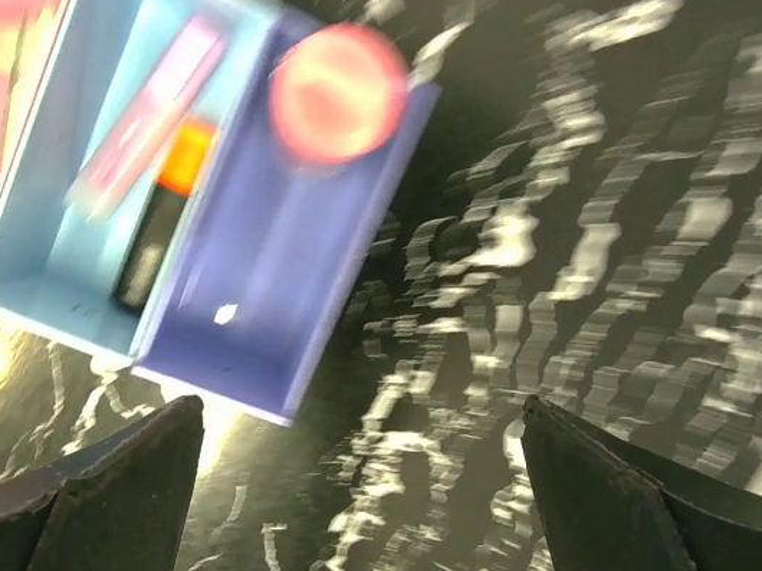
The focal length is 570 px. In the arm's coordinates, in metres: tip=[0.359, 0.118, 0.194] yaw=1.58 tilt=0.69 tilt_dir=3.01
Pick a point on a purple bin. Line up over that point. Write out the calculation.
Purple bin: at (259, 273)
Where the gripper would land: (332, 329)
Gap right in the picture ≈ -0.038 m
Gap up in the picture ≈ 0.022 m
Picture right, in the arm's axes = (cos(yaw), sin(yaw)) = (cos(1.58), sin(1.58)) = (-0.009, 1.000)
Picture up, in the arm's axes = (-sin(yaw), cos(yaw)) = (-1.000, -0.009)
Move = gap right · picture right + gap up · picture up = -0.038 · (-0.009, 1.000) + 0.022 · (-1.000, -0.009) = (-0.022, -0.038) m
Goal = tip + move = (0.359, 0.118) + (-0.022, -0.038) = (0.337, 0.080) m
Length of the move = √((-0.022)² + (-0.038)²) = 0.044 m
Lined up before the move (within 0.02 m)? 0.044 ≥ 0.02, so no
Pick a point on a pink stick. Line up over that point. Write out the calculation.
Pink stick: at (151, 112)
Where the gripper would land: (332, 329)
Gap right in the picture ≈ -0.088 m
Gap up in the picture ≈ 0.107 m
Picture right, in the arm's axes = (cos(yaw), sin(yaw)) = (cos(1.58), sin(1.58)) = (-0.009, 1.000)
Picture up, in the arm's axes = (-sin(yaw), cos(yaw)) = (-1.000, -0.009)
Move = gap right · picture right + gap up · picture up = -0.088 · (-0.009, 1.000) + 0.107 · (-1.000, -0.009) = (-0.106, -0.089) m
Goal = tip + move = (0.359, 0.118) + (-0.106, -0.089) = (0.253, 0.029) m
Length of the move = √((-0.106)² + (-0.089)²) = 0.138 m
Lined up before the move (within 0.02 m)? 0.138 ≥ 0.02, so no
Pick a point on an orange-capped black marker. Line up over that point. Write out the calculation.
Orange-capped black marker: at (158, 223)
Where the gripper would land: (332, 329)
Gap right in the picture ≈ -0.092 m
Gap up in the picture ≈ 0.051 m
Picture right, in the arm's axes = (cos(yaw), sin(yaw)) = (cos(1.58), sin(1.58)) = (-0.009, 1.000)
Picture up, in the arm's axes = (-sin(yaw), cos(yaw)) = (-1.000, -0.009)
Move = gap right · picture right + gap up · picture up = -0.092 · (-0.009, 1.000) + 0.051 · (-1.000, -0.009) = (-0.050, -0.092) m
Goal = tip + move = (0.359, 0.118) + (-0.050, -0.092) = (0.309, 0.026) m
Length of the move = √((-0.050)² + (-0.092)²) = 0.105 m
Lined up before the move (within 0.02 m)? 0.105 ≥ 0.02, so no
